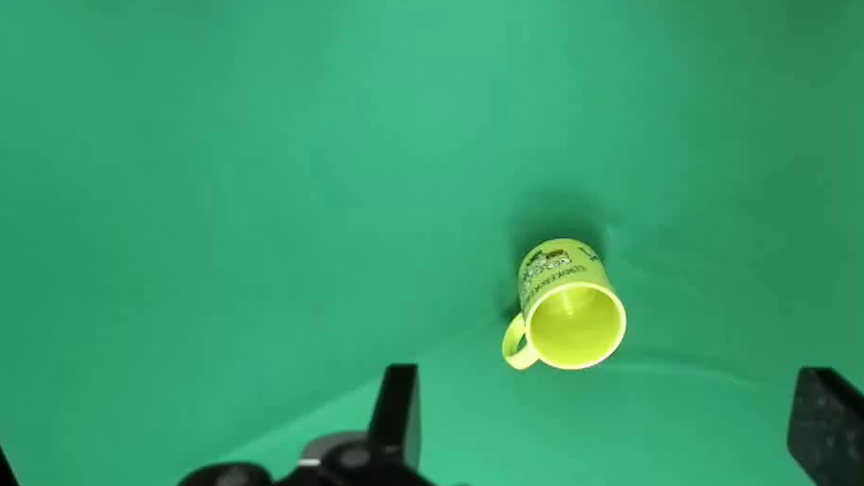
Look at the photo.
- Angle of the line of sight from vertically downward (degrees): 23 degrees
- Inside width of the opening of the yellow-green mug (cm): 8.4 cm
